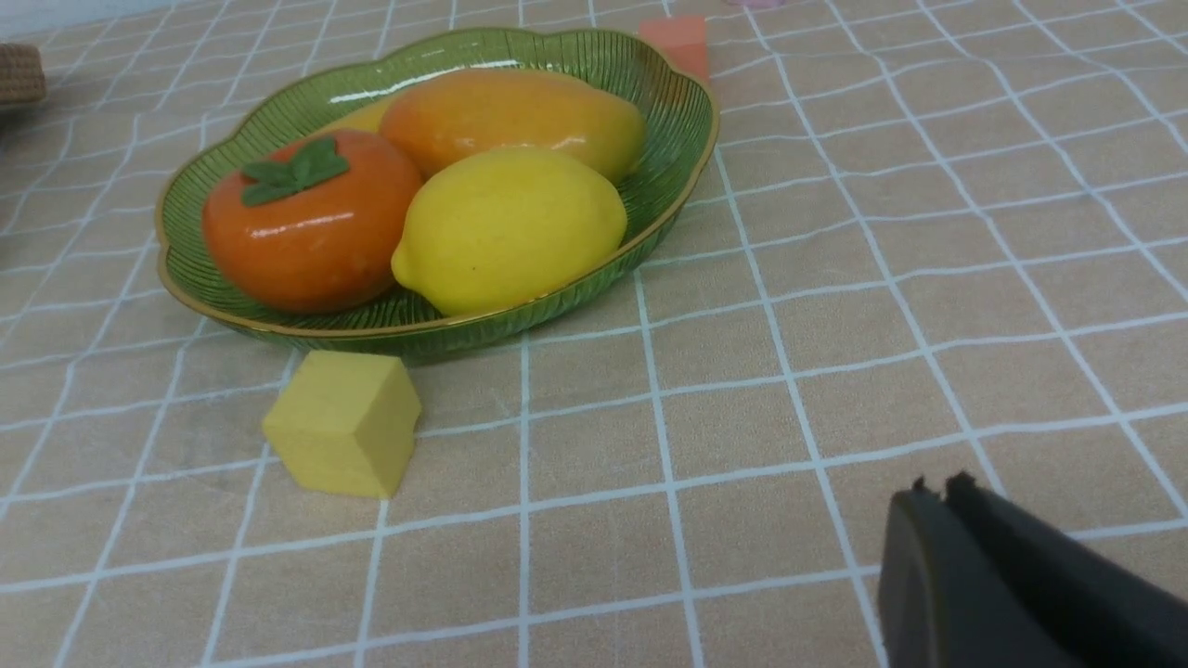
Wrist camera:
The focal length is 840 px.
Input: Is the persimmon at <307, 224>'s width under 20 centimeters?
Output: Yes.
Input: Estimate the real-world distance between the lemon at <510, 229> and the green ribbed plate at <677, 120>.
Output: About 130 millimeters.
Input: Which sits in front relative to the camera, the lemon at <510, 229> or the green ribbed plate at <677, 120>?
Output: The lemon, I think.
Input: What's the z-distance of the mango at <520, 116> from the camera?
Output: Maybe 342 millimeters.
